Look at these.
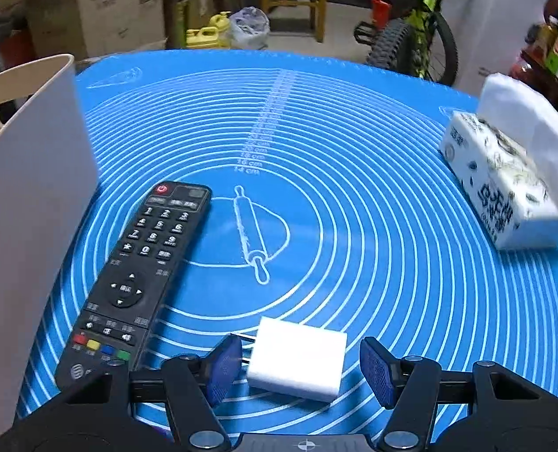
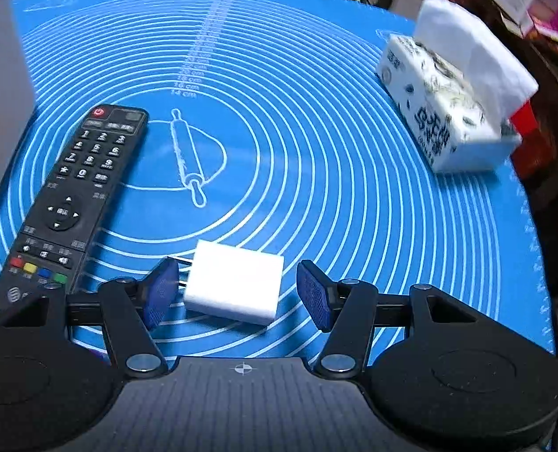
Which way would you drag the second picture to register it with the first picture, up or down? down
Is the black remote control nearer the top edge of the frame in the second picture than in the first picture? yes
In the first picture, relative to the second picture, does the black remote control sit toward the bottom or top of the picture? bottom
